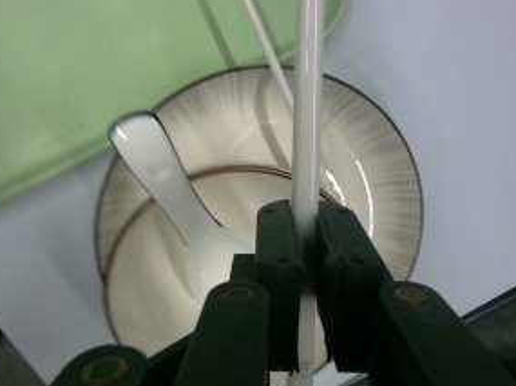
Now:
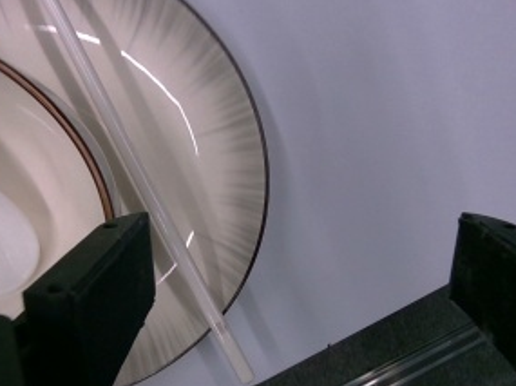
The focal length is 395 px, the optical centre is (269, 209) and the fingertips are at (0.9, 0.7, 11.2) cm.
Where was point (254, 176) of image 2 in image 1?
[410, 219]
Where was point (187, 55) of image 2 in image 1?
[366, 136]
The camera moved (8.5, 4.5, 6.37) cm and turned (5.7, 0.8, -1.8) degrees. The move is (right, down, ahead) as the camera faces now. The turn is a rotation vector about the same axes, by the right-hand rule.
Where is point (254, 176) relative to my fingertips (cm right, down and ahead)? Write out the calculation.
In image 1: (410, 219)
Lens distortion: small
Without the rotation = (410, 219) rotated by (-5.7, -0.8, 1.8) degrees = (404, 263)
Disparity in x = 404 - 254 = 150 px
Pixels from centre = 404 - 269 = 135 px
Depth = (focal length × move right - pixels from centre × move ahead) / disparity = (395 × 8.5 - 135 × 6.37) / 150 = (3357.5 - 859.95) / 150 = 2497.55 / 150 = 16.7 cm
Right of the camera = (x - centre x) × depth / focal length = (254 - 269) × 16.7 / 395 = -0.6 cm
Down from the camera = (y - centre y) × depth / focal length = (176 - 209) × 16.7 / 395 = -1.4 cm
From the fingertips = (right, down, depth) - fingertips = (-0.6, -1.4, 16.7) - (0.9, 0.7, 11.2) = (-1.5, -2.1, 5.5) cm
Between the fingers? no
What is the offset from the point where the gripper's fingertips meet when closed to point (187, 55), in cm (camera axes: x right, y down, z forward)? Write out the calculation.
In image 1: (366, 136)
Lens distortion: small
Without the rotation = (366, 136) rotated by (-5.7, -0.8, 1.8) degrees = (361, 179)
Disparity in x = 361 - 187 = 174 px
Pixels from centre = 361 - 269 = 92 px
Depth = (focal length × move right - pixels from centre × move ahead) / disparity = (395 × 8.5 - 92 × 6.37) / 174 = (3357.5 - 586.04) / 174 = 2771.46 / 174 = 15.9 cm
Right of the camera = (x - centre x) × depth / focal length = (187 - 269) × 15.9 / 395 = -3.3 cm
Down from the camera = (y - centre y) × depth / focal length = (55 - 209) × 15.9 / 395 = -6.2 cm
From the fingertips = (right, down, depth) - fingertips = (-3.3, -6.2, 15.9) - (0.9, 0.7, 11.2) = (-4.2, -6.9, 4.7) cm
Between the fingers? no
